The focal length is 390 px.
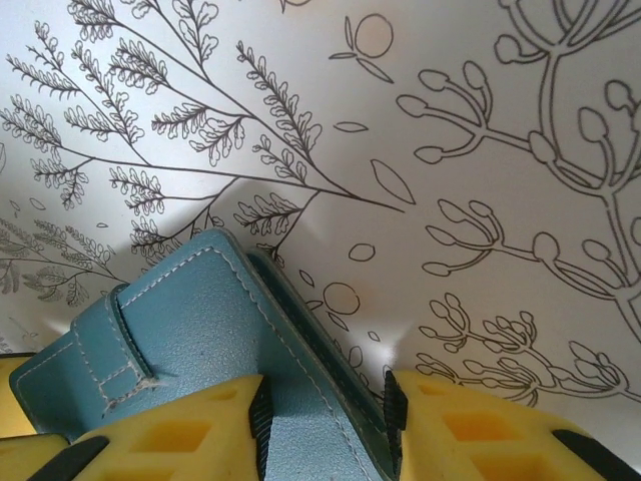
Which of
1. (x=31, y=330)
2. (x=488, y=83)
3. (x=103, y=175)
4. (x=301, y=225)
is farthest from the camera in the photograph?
(x=31, y=330)

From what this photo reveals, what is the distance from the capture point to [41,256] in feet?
0.455

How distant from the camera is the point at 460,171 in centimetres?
7.0

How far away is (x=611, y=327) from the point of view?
69mm

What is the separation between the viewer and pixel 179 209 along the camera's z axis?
0.102 metres

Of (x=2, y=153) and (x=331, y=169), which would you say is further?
(x=2, y=153)

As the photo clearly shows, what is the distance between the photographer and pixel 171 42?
0.083 metres

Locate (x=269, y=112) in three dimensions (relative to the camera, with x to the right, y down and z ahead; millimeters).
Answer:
(-11, -26, 80)

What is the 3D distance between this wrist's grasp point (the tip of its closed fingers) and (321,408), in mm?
6

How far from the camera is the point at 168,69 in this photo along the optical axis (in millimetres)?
86

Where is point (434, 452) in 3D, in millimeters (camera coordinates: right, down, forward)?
(17, 32, 59)

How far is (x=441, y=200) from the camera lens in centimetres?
7.3

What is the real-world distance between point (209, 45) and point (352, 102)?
33mm

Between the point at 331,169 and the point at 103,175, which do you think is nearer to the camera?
the point at 331,169

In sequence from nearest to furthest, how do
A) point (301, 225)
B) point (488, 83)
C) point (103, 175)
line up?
1. point (488, 83)
2. point (301, 225)
3. point (103, 175)

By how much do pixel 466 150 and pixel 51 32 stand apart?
102 mm

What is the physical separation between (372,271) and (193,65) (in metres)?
0.058

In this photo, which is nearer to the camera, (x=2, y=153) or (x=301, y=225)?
(x=301, y=225)

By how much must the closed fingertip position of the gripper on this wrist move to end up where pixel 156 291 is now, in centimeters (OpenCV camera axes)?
(-4.1, -2.3, 0.0)

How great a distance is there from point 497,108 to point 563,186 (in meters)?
0.017

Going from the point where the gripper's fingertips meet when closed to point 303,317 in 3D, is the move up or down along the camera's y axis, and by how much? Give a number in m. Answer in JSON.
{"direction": "up", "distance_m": 0.017}

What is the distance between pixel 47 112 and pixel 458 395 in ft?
0.413

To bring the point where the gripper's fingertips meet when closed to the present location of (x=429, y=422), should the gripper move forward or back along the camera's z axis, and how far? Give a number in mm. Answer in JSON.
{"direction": "back", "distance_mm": 28}

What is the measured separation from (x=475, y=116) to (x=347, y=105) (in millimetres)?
23

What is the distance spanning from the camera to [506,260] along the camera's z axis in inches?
2.85

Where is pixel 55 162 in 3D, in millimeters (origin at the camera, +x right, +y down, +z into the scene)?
(-79, -23, 115)

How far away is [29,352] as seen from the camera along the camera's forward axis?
0.526 ft
